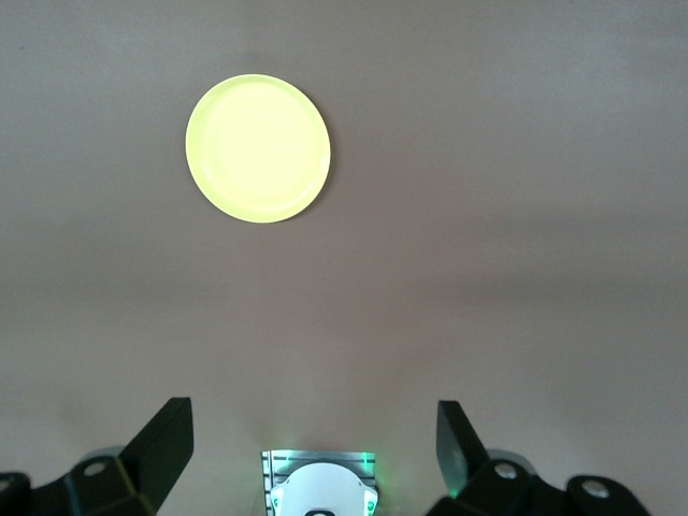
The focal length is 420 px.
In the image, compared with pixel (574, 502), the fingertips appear higher.
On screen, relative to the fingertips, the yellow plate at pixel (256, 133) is higher.
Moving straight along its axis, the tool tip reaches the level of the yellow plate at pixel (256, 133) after 39.9 cm.
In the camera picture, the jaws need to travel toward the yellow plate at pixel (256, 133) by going up.
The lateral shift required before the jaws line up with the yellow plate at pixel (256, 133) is 10.3 cm to the left.
